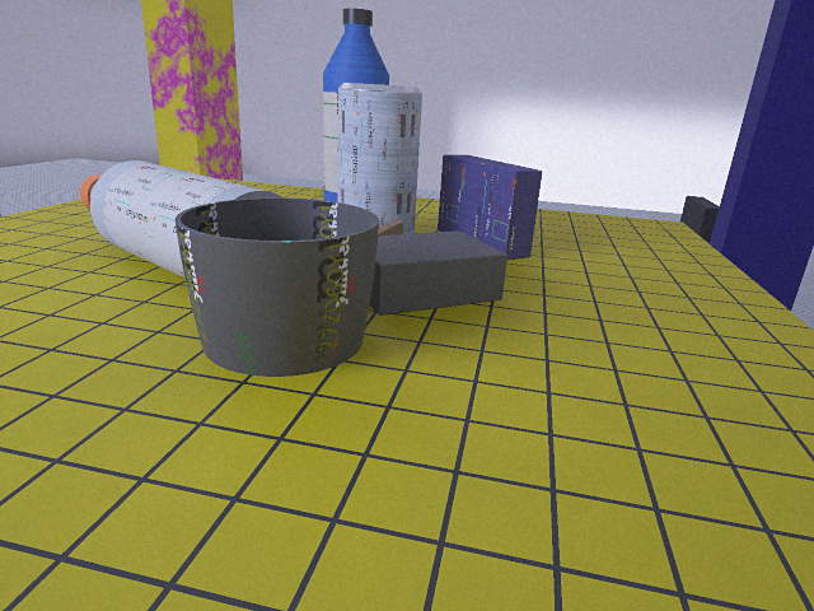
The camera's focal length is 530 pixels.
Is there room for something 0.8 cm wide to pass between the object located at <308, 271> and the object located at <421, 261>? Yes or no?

yes

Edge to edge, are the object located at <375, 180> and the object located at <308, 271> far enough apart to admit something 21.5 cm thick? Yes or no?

no

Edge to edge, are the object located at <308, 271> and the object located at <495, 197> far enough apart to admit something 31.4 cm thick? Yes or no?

no

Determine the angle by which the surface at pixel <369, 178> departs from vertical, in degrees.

0

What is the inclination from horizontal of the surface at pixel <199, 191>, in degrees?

27

